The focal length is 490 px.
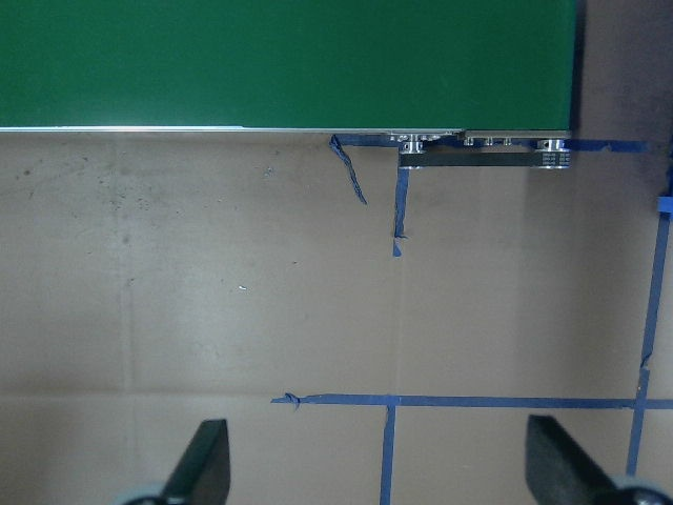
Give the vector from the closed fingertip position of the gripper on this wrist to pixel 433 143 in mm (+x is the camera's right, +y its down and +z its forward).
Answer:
(62, -142, 221)

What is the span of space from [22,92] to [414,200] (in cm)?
31.6

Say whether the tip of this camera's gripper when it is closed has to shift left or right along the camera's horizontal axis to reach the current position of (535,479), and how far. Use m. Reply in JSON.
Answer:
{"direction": "right", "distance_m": 0.044}

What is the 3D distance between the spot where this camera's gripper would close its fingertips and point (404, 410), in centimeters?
32.3

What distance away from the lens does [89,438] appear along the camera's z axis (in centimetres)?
46.6

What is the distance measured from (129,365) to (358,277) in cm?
22.8

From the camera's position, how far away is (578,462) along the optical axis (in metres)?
0.116

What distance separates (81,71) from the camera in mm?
350

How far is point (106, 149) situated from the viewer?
0.425 m

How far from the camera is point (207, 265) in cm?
44.2

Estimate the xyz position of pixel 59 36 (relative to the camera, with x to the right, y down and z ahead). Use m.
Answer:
(-0.199, -0.154, 0.347)

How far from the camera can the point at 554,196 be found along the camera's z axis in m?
0.435

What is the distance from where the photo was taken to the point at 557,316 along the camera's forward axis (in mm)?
452

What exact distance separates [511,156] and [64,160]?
37.3 centimetres

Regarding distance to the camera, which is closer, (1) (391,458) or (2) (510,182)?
(2) (510,182)

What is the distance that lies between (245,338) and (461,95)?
0.914 ft

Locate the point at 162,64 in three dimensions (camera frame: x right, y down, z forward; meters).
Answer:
(-0.126, -0.135, 0.350)

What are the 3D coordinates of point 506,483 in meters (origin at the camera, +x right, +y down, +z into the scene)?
(0.164, 0.226, 0.477)

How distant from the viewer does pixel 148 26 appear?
346 millimetres

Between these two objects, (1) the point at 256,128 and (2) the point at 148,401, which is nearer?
(1) the point at 256,128

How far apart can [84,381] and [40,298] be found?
8.7 cm

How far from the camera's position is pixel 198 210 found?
17.10 inches

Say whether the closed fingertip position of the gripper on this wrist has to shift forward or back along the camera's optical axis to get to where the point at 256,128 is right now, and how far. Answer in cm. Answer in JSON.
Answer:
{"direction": "forward", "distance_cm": 19.6}

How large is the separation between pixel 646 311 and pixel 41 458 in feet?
1.936

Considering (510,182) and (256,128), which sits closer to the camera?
(256,128)
